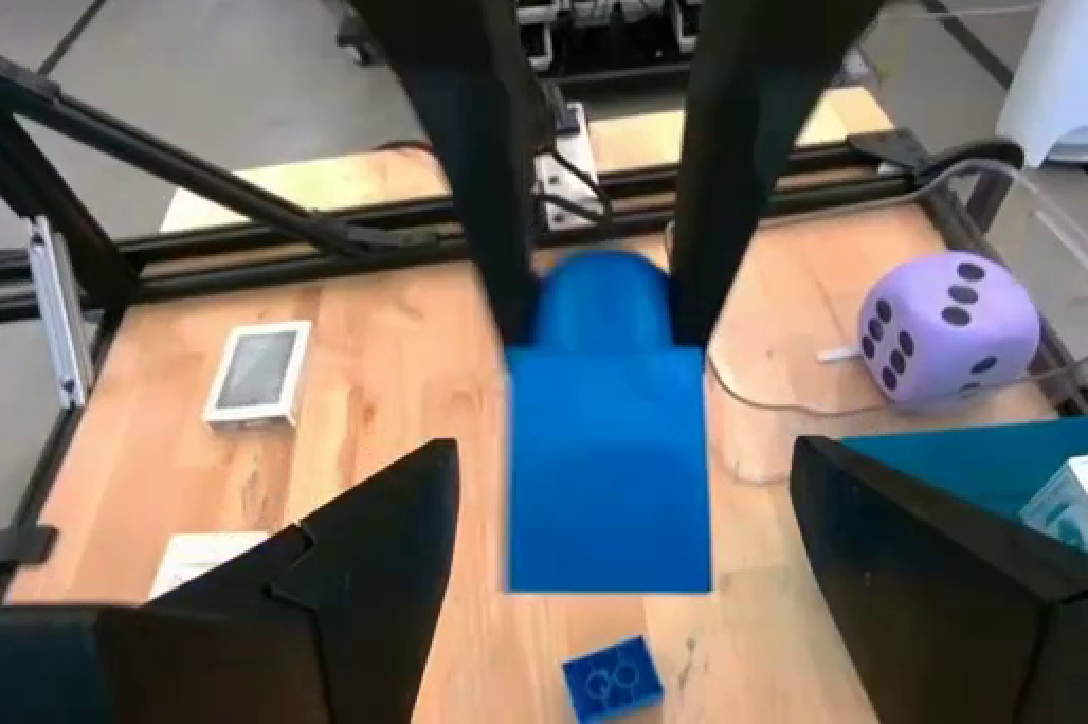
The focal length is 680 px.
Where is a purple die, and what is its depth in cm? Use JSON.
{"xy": [947, 327], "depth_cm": 41.4}
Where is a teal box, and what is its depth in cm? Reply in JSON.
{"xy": [1084, 513], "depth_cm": 36.0}
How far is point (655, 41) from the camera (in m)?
2.100
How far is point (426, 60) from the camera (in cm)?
10.1
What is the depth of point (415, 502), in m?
0.082
